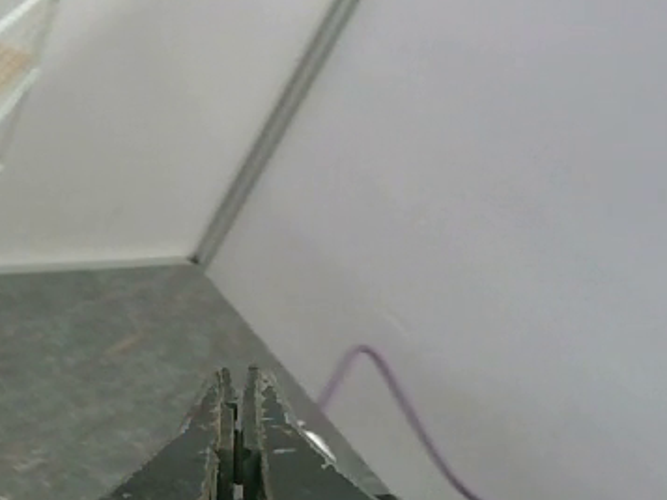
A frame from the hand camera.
depth at the point at (662, 168) = 86 cm.
camera proximity the point at (355, 168) vs the point at (223, 2) = The point at (223, 2).
Distance (the point at (223, 2), the point at (662, 168)) = 56 cm.
nearer of the point at (312, 458) and the point at (557, 361) = The point at (312, 458).
straight-line distance the point at (355, 168) to the point at (290, 305) = 24 cm.
which farther the point at (79, 333) or the point at (290, 305) = The point at (290, 305).
